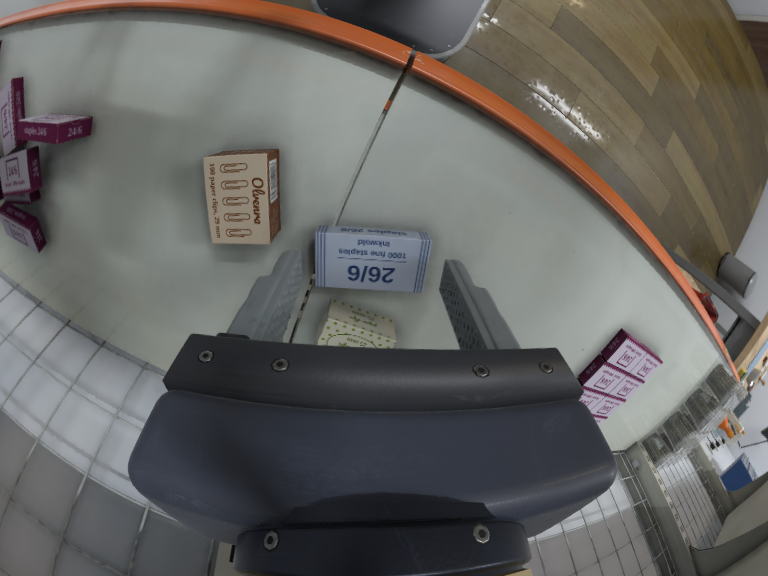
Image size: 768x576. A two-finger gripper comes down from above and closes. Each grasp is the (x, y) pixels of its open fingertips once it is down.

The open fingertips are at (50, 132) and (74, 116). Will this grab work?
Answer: No

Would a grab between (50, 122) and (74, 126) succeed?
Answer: No

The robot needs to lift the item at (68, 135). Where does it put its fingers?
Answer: [[60, 148], [64, 100]]

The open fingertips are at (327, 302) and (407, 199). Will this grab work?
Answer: No

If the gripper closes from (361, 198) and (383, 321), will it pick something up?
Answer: No

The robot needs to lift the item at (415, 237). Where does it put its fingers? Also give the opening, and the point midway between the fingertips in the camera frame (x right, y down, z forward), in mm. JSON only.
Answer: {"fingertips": [[368, 295], [376, 209]], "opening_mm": 57, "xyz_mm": [-7, -20, 180]}

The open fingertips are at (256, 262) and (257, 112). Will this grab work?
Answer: Yes

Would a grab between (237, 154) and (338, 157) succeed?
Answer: No

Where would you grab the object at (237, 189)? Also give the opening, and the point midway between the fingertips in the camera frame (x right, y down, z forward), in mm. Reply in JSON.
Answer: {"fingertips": [[203, 194], [298, 192]], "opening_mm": 59, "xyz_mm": [-76, -54, 152]}

